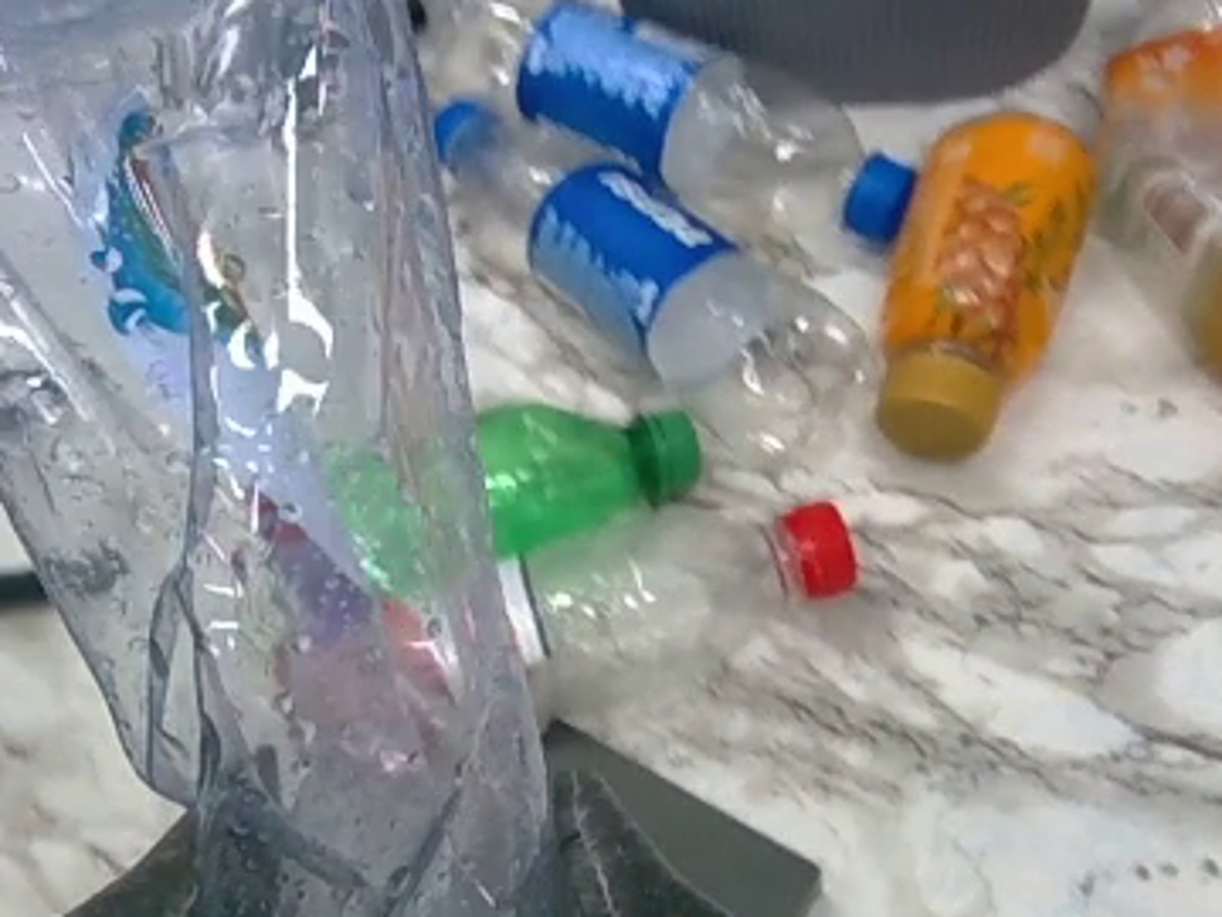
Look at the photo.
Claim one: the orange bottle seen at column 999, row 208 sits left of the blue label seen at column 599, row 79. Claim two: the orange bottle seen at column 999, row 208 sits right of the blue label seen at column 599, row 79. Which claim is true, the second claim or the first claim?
The second claim.
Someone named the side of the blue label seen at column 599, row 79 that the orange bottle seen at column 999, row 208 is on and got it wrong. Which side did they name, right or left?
Left.
